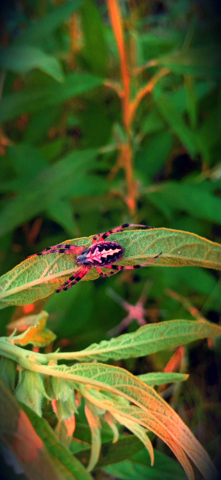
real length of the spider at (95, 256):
3.4 cm
